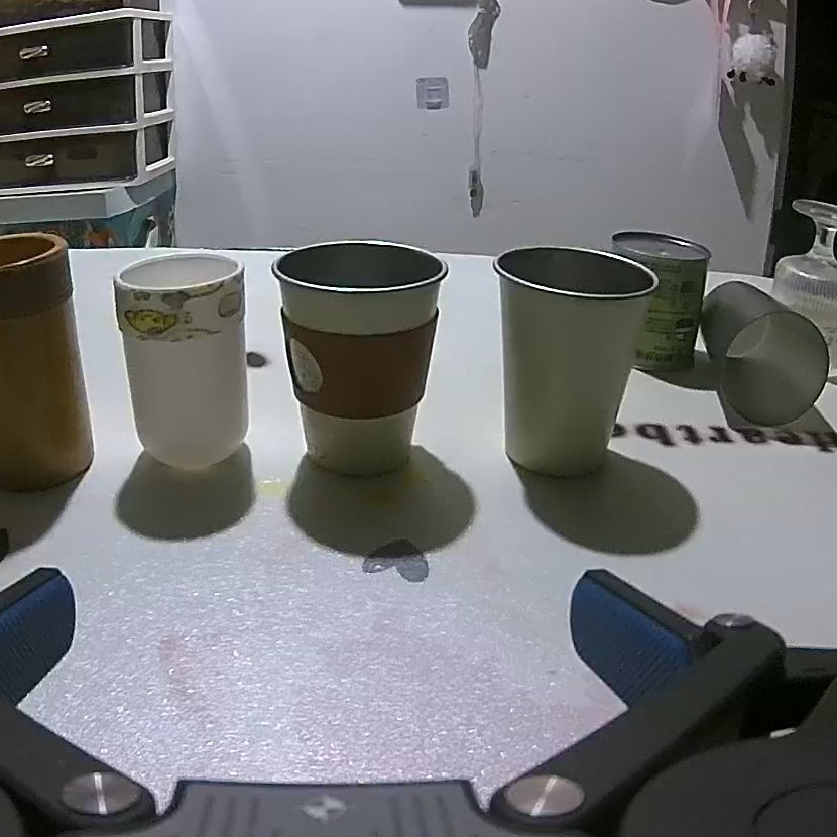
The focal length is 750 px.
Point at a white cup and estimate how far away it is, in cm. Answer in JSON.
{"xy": [181, 308], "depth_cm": 34.3}
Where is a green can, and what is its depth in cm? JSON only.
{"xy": [679, 262], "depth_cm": 46.7}
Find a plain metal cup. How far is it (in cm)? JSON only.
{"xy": [768, 353], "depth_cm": 41.1}
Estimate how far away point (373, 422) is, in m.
0.369
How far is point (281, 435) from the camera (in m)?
0.428
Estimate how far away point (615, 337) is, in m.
0.339
